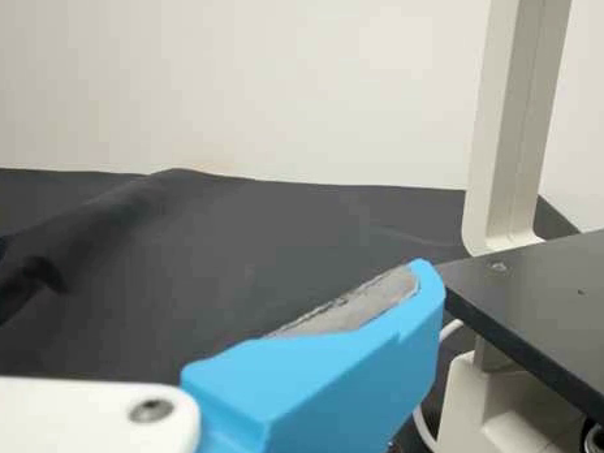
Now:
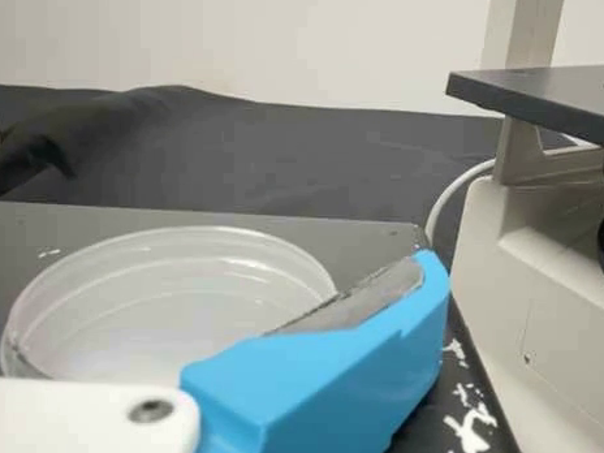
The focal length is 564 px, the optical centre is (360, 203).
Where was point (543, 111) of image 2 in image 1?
[516, 345]
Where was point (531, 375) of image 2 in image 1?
out of view
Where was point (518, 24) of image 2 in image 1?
[497, 209]
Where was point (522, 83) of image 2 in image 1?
[498, 291]
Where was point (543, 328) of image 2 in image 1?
out of view
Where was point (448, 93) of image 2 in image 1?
hidden
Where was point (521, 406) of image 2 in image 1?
out of view
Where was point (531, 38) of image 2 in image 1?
[511, 220]
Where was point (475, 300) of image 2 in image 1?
out of view
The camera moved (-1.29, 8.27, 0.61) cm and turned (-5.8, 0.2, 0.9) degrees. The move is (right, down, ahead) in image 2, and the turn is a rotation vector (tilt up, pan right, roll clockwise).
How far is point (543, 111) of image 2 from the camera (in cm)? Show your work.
Same point in image 1: (516, 345)
Lens distortion: small
Corrected for the turn = (516, 345) rotated by (5.8, -0.2, -0.9) degrees = (513, 283)
Parallax in y = 283 - 111 = 172 px
Pixels from centre = 283 - 203 = 80 px
Depth = (focal length * move down - pixels from centre * move ahead) / parallax = (564 * 8.27 - 80 * 0.61) / 172 = (4664.28 - 48.8) / 172 = 4615.48 / 172 = 26.8 cm
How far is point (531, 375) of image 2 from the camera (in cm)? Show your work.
Same point in image 1: out of view, so can't triangulate
Depth by eye: about 36.2 cm
